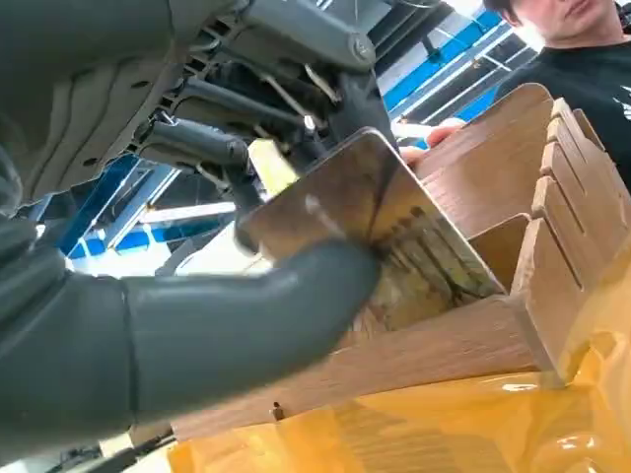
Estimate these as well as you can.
Judging by eye, pixel 547,103 is 188 mm from the camera.
Judging by eye, pixel 449,286 is 93 mm from the camera.
Judging by eye, pixel 477,308 is 86 mm from the camera.
Judging by eye, pixel 532,152 is 194 mm from the camera.
